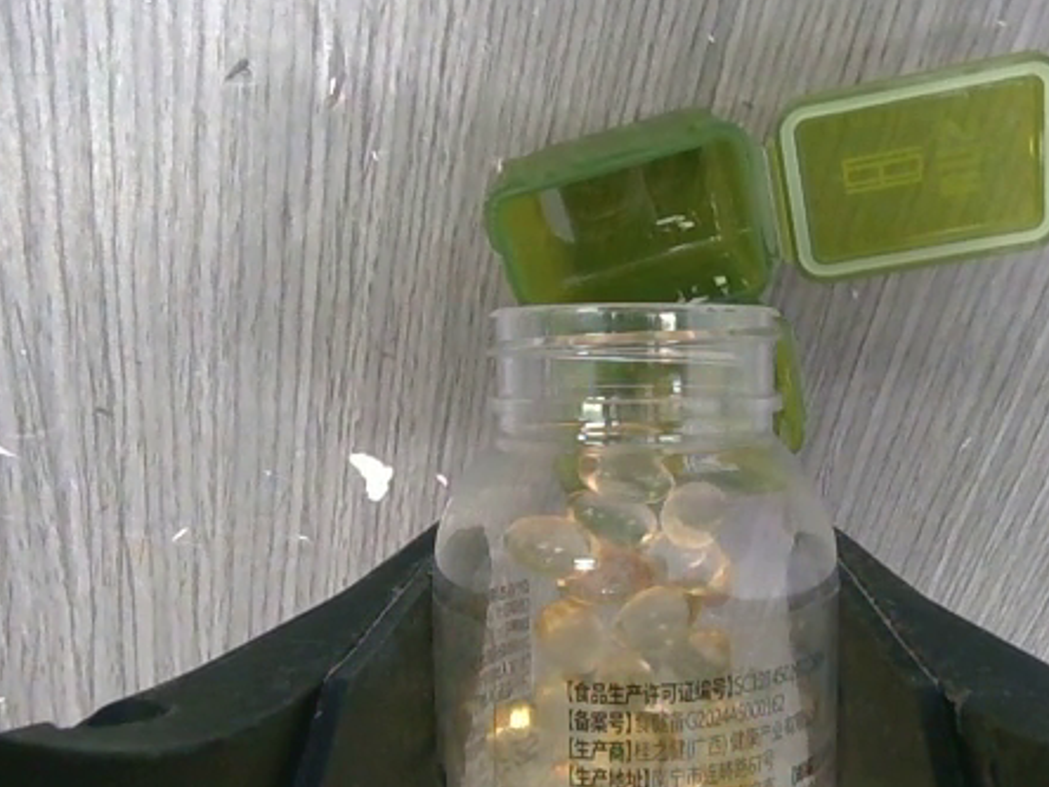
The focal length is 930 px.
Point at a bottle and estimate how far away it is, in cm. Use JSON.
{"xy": [634, 592], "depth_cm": 9.8}
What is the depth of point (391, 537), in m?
0.18
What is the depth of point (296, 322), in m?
0.16
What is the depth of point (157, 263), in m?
0.15
